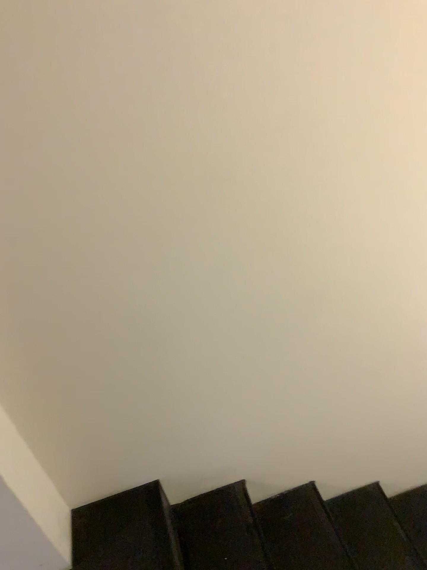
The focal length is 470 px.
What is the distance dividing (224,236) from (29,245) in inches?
17.3

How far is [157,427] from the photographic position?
1433 mm

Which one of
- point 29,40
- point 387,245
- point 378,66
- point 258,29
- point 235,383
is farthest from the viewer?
point 235,383

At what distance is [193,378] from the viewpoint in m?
1.36

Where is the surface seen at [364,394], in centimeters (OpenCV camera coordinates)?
(52, 38, 163)

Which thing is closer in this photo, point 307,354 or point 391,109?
point 391,109

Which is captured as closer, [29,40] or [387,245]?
[29,40]

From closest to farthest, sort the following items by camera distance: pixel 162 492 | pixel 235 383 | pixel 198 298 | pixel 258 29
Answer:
1. pixel 258 29
2. pixel 198 298
3. pixel 235 383
4. pixel 162 492

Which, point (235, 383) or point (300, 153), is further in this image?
point (235, 383)

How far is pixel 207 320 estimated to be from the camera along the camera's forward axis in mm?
1263

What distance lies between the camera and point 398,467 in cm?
197

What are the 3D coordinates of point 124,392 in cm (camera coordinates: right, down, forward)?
(-25, 30, 132)

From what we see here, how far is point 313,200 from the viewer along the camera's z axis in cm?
115

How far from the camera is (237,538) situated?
1.52 meters

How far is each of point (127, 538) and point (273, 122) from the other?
1233 millimetres

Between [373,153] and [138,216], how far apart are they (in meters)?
0.57

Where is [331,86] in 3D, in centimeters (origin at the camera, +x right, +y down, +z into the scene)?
(25, -42, 101)

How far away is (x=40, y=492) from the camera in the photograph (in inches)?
51.3

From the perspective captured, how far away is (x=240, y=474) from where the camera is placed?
168 centimetres

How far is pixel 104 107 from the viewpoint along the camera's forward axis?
909 millimetres

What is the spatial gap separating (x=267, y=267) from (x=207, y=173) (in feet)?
1.02

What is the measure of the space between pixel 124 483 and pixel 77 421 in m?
0.34

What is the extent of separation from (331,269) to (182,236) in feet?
1.43
